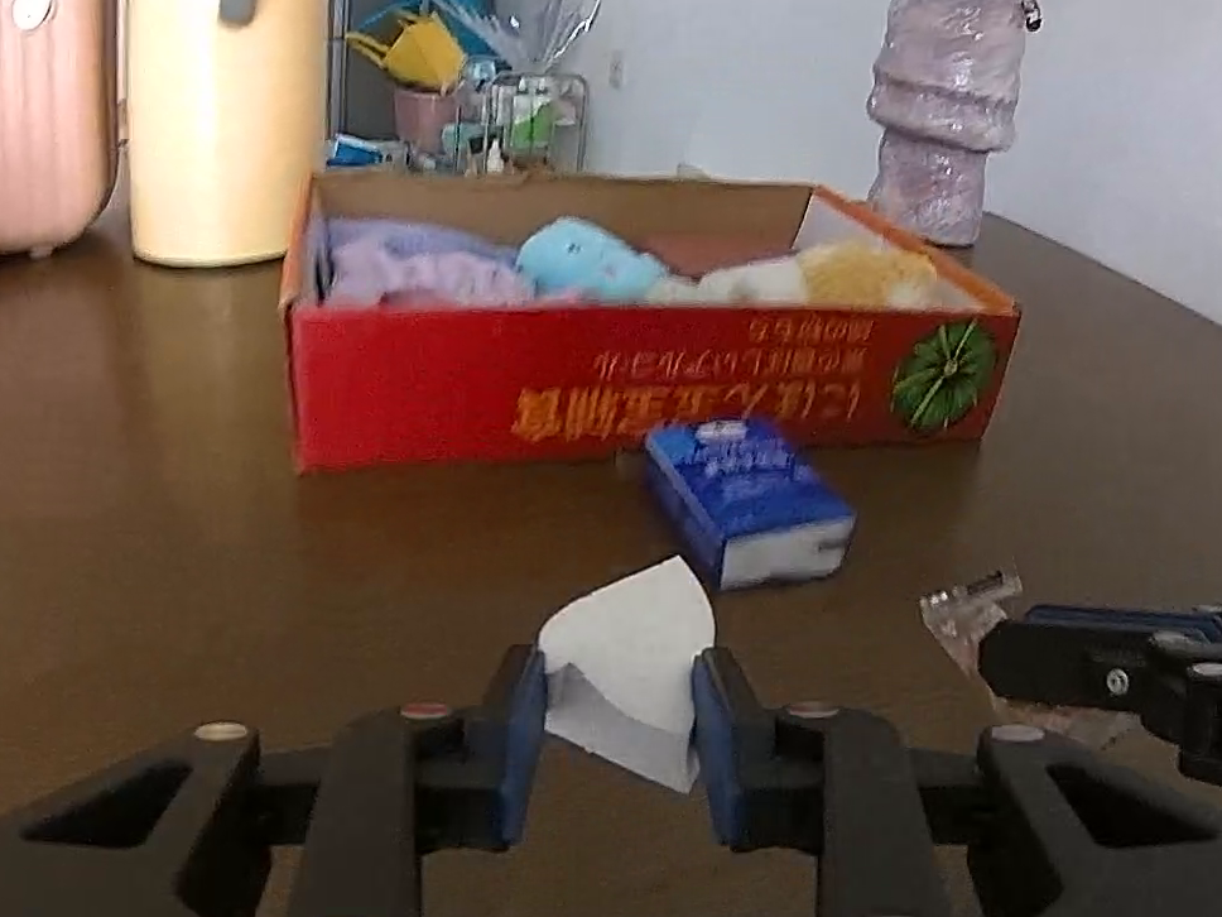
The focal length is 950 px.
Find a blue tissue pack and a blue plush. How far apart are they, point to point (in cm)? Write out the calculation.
Blue tissue pack: at (741, 498), depth ≈ 33.0 cm
Blue plush: at (578, 258), depth ≈ 50.7 cm
Difference across the image ≈ 13.5 cm
Depth difference = 50.7 − 33.0 = 17.7 cm
Total distance = √(difference across the image² + depth difference²) = √(13.5² + 17.7²) = 22.3 cm
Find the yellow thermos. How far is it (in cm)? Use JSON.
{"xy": [225, 37], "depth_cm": 50.0}
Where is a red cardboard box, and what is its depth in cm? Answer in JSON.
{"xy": [629, 384], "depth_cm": 37.8}
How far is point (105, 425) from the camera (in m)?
0.380
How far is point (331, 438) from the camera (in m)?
0.356
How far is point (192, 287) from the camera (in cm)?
53.3
